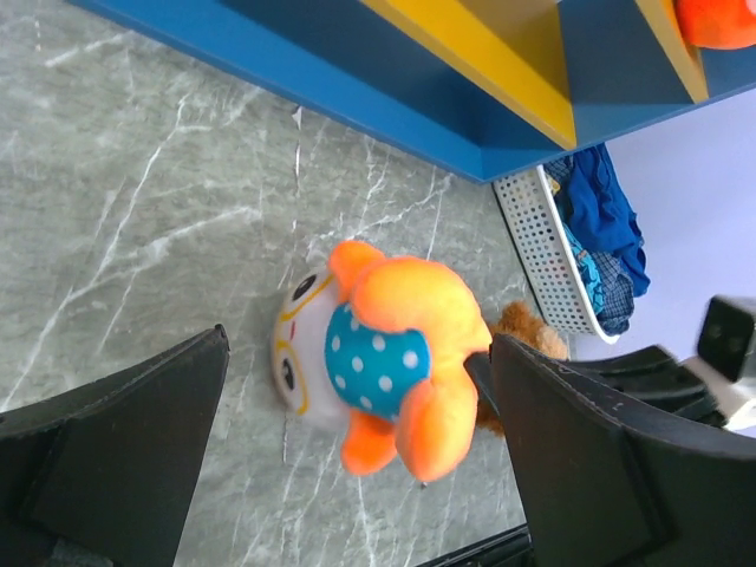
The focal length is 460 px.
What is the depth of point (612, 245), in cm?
61.1
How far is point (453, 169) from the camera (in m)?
0.595
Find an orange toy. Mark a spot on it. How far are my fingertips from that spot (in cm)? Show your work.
Where the fingertips would meet: pixel (358, 341), depth ≈ 14.9 cm
Orange toy: pixel (376, 333), depth ≈ 24.8 cm
Ahead = object depth - fingertip depth = 24.8 - 14.9 = 9.9 cm
Right of the fingertips ≈ 0.6 cm
Down from the fingertips ≈ 0.8 cm
Straight-line distance = √(ahead² + right² + down²) = √(9.9² + 0.6² + 0.8²) = 10.0 cm
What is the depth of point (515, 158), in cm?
60.7
